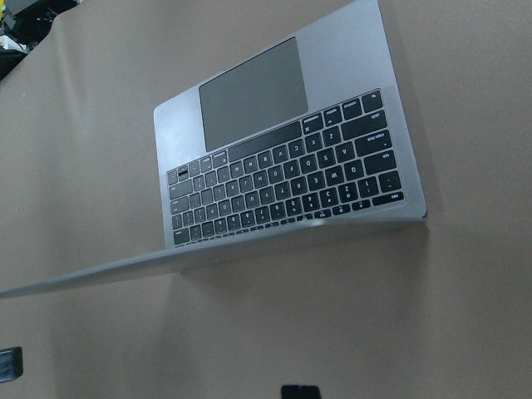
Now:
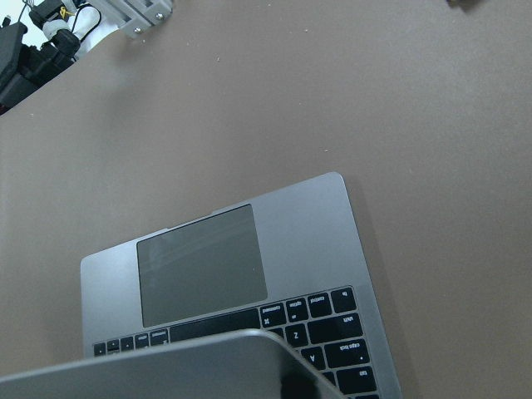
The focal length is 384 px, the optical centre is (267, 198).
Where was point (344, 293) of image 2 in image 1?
[373, 96]
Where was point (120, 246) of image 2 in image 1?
[185, 92]
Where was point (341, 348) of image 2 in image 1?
[368, 140]
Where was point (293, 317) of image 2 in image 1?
[329, 122]
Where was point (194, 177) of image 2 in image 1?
[246, 24]
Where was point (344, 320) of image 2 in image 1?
[372, 117]
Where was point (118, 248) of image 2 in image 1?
[183, 94]
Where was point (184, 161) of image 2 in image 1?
[237, 12]
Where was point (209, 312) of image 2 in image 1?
[260, 130]
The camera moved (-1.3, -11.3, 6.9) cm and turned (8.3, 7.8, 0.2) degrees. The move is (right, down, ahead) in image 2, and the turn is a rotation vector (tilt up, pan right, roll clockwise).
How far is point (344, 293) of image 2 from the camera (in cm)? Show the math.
Same point in image 1: (373, 96)
Lens distortion: small
Without the rotation = (373, 96) rotated by (-8.3, -7.8, -0.2) degrees = (316, 155)
Disparity in y = 155 - 293 = -138 px
Pixels from centre = 155 - 198 = -43 px
Depth = (focal length × move down - pixels from centre × move ahead) / disparity = (384 × (-11.3) - (-43) × 6.9) / (-138) = (-4339.2 - (-296.7)) / (-138) = -4042.5 / (-138) = 29.3 cm
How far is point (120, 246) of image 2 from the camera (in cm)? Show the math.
Same point in image 1: (185, 92)
Lens distortion: small
Without the rotation = (185, 92) rotated by (-8.3, -7.8, -0.2) degrees = (131, 147)
Disparity in y = 147 - 246 = -99 px
Pixels from centre = 147 - 198 = -51 px
Depth = (focal length × move down - pixels from centre × move ahead) / disparity = (384 × (-11.3) - (-51) × 6.9) / (-99) = (-4339.2 - (-351.9)) / (-99) = -3987.3 / (-99) = 40.3 cm
